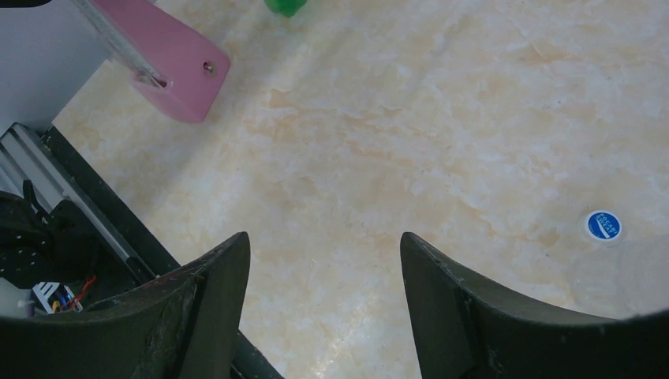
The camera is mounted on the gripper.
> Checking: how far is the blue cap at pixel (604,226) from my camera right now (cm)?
About 30.6 centimetres.
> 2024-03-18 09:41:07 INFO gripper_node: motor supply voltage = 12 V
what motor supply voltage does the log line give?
12 V
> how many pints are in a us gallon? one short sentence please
there are 8 us pints in a us gallon.
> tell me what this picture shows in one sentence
it's a view past two dark gripper fingers onto a beige marbled surface, with a pink object at the top left, a small round blue and white item on the right and some dark equipment at the left edge.
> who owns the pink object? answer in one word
unknown
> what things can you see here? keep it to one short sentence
a pink object, a bit of something green, a small round blue and white item, some black and metal equipment with wires, and two dark gripper fingers.
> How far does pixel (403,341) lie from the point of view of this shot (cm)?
About 33.5 centimetres.
